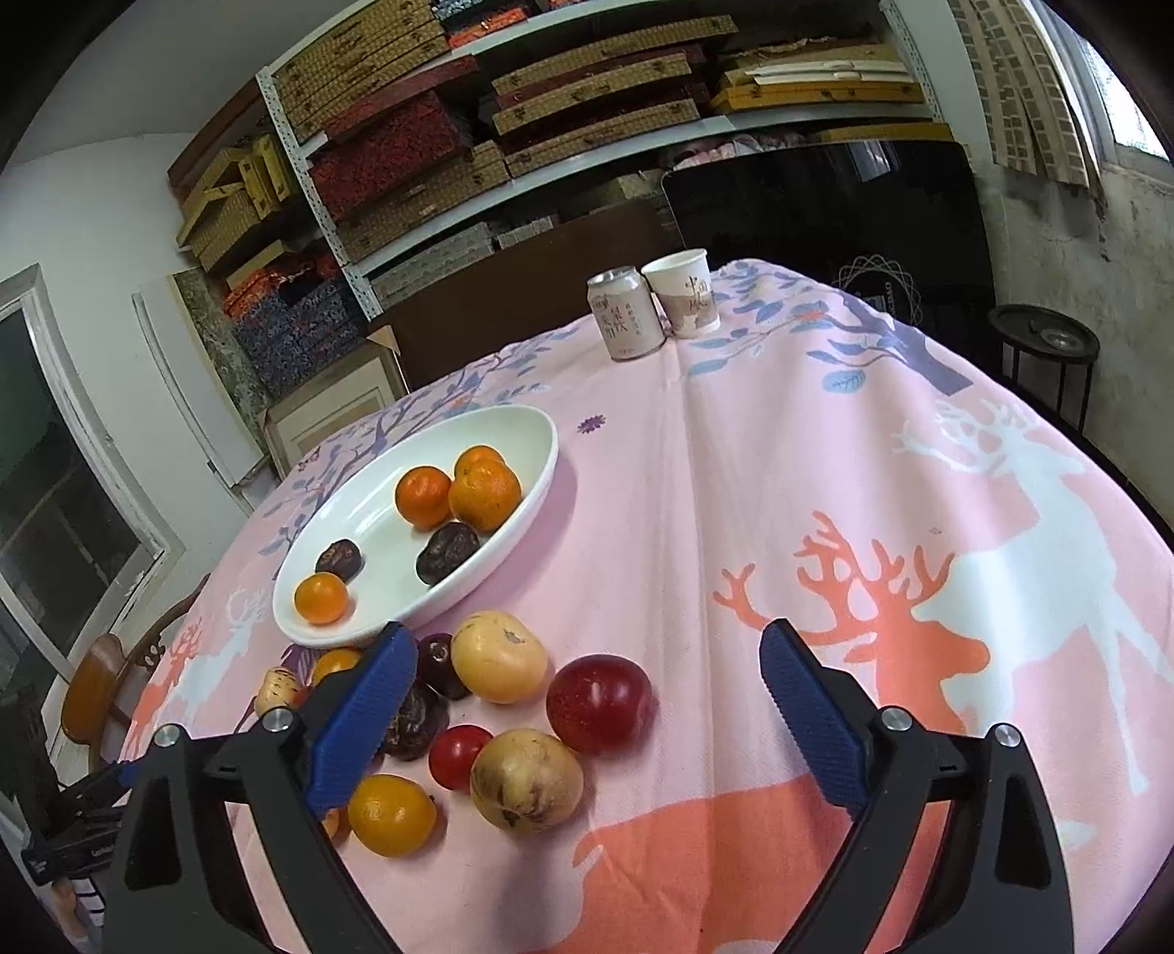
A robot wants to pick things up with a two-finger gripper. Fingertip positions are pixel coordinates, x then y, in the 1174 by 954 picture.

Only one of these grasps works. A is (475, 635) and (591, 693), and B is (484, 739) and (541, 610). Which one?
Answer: B

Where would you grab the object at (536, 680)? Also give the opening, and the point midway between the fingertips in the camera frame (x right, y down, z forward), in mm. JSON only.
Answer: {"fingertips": [[467, 716], [558, 626]], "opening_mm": 60, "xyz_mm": [-35, 77, 192]}

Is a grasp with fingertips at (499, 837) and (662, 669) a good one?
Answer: Yes

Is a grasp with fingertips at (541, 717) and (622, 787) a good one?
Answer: Yes

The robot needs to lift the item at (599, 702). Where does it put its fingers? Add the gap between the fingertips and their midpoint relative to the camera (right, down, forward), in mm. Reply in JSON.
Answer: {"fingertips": [[526, 714], [631, 791]], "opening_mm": 57, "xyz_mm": [-6, 92, 149]}

